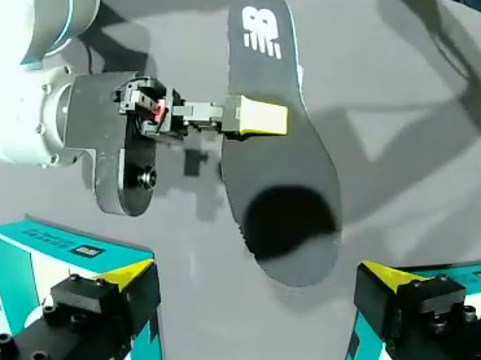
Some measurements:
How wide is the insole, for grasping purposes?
Roughly 3.0 inches.
